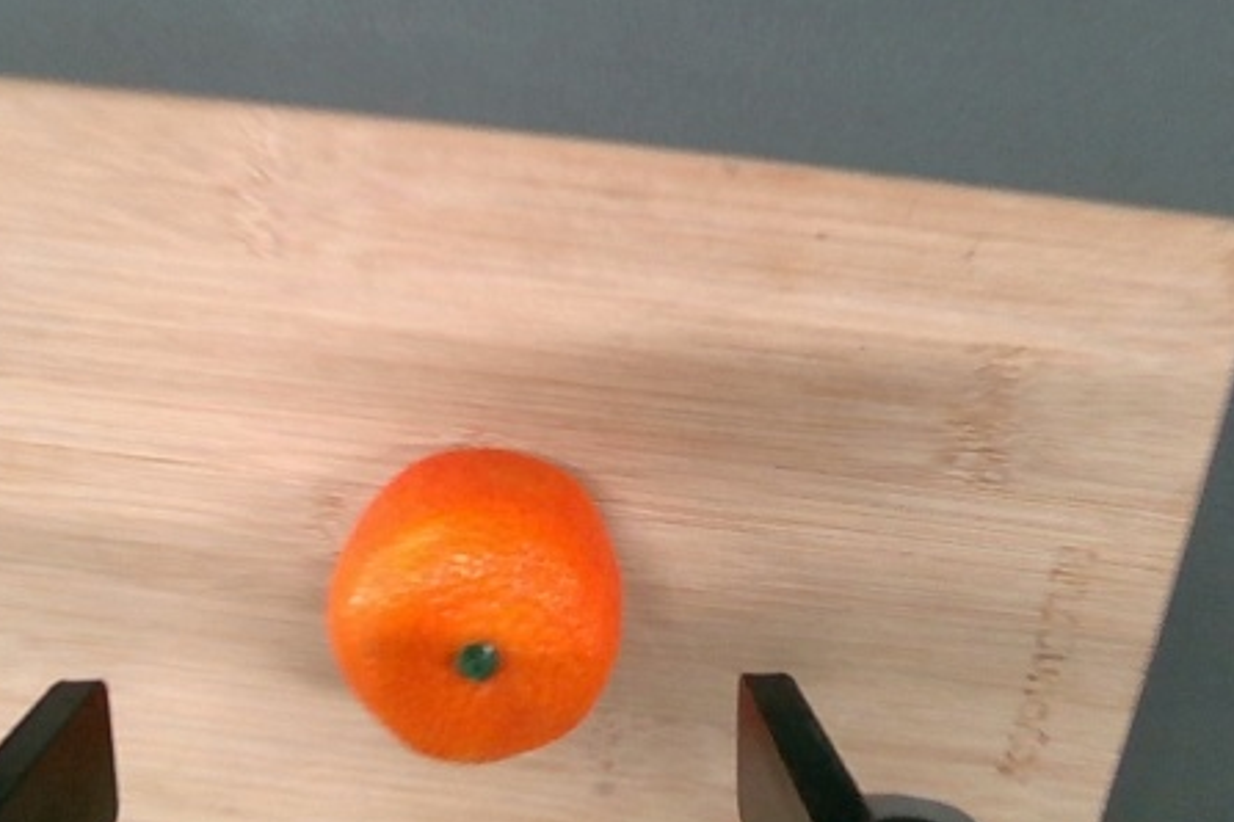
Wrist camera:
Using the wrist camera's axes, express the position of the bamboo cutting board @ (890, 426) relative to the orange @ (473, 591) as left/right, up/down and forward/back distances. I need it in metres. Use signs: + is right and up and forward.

+0.102, +0.031, +0.044

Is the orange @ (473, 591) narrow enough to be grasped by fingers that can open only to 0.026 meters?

No.

